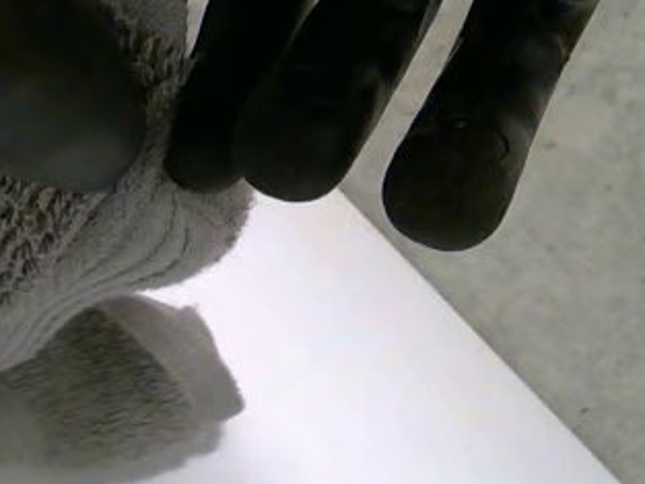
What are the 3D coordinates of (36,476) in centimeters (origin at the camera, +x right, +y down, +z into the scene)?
(-8.5, 7.0, 23.2)

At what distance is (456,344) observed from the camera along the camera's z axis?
617 millimetres

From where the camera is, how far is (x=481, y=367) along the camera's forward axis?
2.028 ft

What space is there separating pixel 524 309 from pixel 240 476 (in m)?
0.406

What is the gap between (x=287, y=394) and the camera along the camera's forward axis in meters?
0.380

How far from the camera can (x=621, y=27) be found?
2.048ft

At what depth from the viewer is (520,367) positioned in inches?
26.22

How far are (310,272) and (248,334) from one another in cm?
12.7

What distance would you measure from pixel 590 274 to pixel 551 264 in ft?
0.092

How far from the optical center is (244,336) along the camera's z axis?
0.395 meters

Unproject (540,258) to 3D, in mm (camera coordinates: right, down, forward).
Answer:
(164, 13, 655)

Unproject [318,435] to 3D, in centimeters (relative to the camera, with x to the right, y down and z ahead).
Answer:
(-0.3, 8.7, 36.8)

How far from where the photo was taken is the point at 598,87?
63.3 centimetres

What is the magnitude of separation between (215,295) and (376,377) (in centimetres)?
11.3

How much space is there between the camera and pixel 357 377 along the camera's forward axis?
449mm

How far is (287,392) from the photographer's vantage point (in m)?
0.382

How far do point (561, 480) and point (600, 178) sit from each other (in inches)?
8.75
